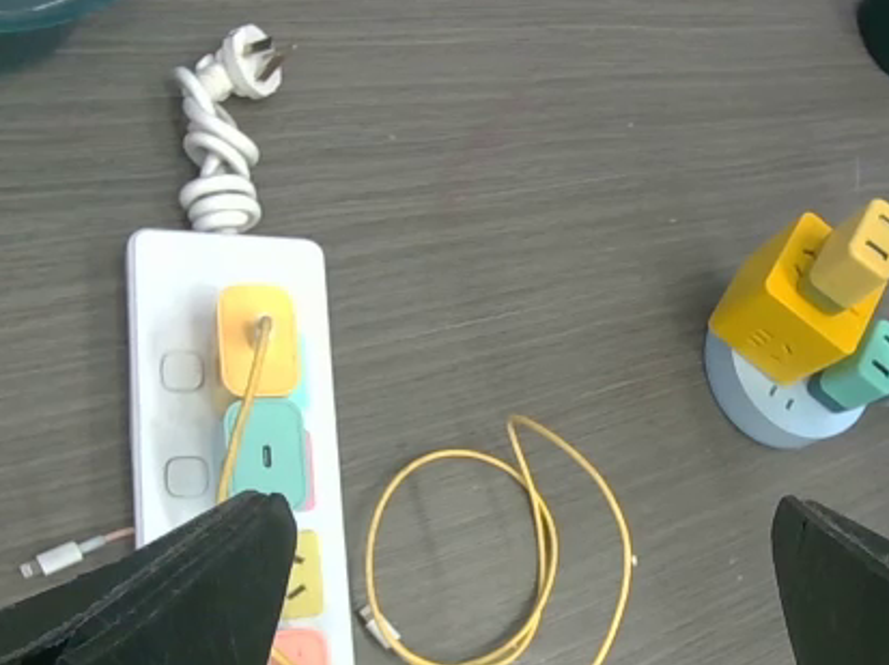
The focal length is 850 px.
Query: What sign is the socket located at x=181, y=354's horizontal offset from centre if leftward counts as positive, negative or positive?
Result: positive
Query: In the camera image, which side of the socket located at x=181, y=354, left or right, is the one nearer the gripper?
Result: right
